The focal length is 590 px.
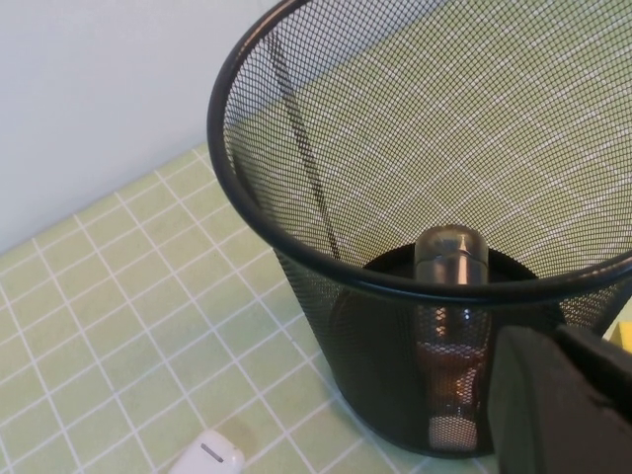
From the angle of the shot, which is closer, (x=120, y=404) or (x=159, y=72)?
(x=120, y=404)

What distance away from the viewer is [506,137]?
592mm

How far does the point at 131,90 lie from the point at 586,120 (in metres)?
0.45

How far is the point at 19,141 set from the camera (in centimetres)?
57.3

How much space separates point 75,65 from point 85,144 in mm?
89

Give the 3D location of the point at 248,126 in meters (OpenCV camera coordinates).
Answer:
(-0.034, -0.063, 0.317)

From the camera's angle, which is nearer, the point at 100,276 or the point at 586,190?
the point at 586,190

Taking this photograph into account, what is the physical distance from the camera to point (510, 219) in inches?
20.52

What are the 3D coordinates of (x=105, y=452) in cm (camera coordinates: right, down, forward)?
(-16.5, 16.6, 48.1)

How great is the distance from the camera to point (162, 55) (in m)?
0.60

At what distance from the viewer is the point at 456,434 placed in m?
0.41

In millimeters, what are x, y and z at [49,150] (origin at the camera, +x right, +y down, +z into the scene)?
(-260, -94, 597)

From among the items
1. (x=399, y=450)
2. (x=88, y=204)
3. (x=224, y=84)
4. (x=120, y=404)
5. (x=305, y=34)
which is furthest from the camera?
(x=88, y=204)

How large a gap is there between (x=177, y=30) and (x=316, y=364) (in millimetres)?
351

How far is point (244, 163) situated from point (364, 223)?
27.3 cm

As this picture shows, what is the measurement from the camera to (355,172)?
0.58 m

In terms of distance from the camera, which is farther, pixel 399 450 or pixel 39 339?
pixel 39 339

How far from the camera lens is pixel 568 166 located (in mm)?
551

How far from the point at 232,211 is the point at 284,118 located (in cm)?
27.2

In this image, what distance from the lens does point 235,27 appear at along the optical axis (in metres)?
0.62

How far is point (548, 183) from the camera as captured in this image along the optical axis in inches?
21.22

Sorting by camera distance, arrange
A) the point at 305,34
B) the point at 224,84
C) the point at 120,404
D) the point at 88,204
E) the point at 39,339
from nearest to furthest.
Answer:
the point at 224,84 < the point at 305,34 < the point at 120,404 < the point at 39,339 < the point at 88,204

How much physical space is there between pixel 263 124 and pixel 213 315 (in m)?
0.25
